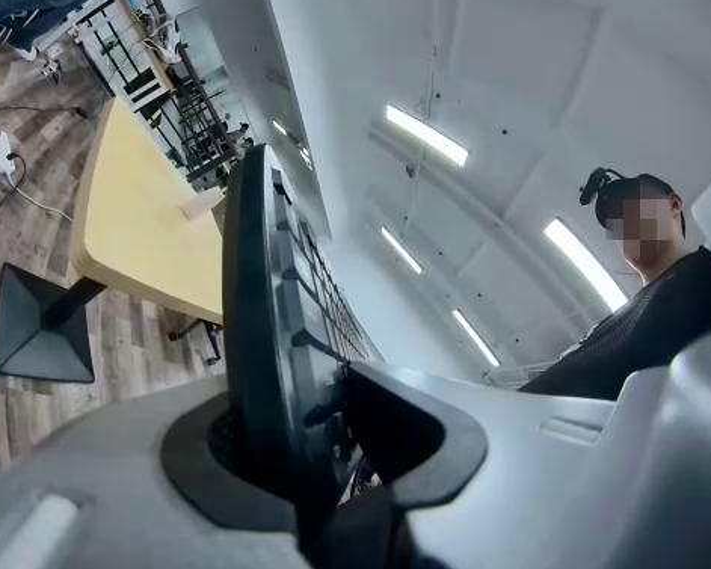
farther-by pixel (355, 269) vs pixel (495, 234):
2.69 metres
nearer the camera, pixel (418, 316) or pixel (418, 169):
Pixel (418, 169)
farther object (pixel (343, 159) | pixel (420, 58)):
Pixel (343, 159)
pixel (456, 334) camera range:
5.15 metres
range pixel (418, 169) to pixel (355, 269):
3.11 metres
